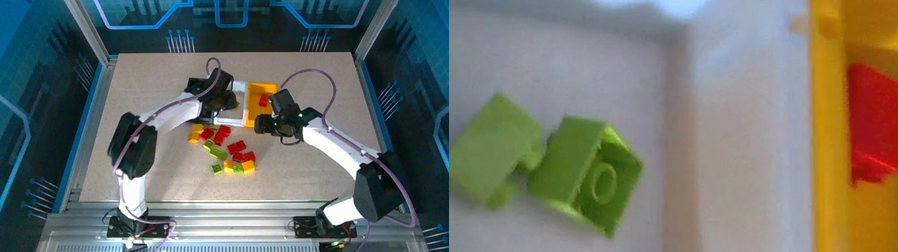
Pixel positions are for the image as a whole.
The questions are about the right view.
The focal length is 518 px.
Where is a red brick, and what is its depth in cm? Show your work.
Pixel: (878, 123)
Edge pixels: (879, 71), (885, 179)
Apparent span = √((885 - 879)² + (179 - 71)²) = 108 px
Physical span ≈ 4.5 cm
Depth = focal length · physical span / apparent span = 518 · 4.5 / 108 = 21.6 cm
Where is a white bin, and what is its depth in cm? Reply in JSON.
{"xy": [736, 193], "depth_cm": 16.3}
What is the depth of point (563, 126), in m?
0.177
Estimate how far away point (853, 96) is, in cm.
20.9
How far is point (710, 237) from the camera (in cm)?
17.4
